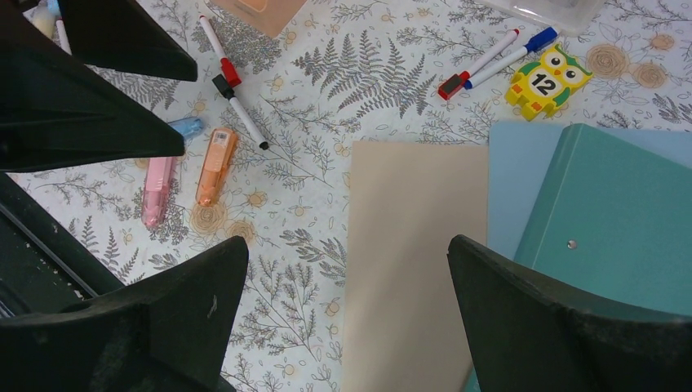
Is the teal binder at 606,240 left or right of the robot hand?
Right

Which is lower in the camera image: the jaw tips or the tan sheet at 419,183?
The jaw tips

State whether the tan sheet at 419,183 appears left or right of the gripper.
Right

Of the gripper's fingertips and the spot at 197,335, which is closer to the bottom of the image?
The spot at 197,335

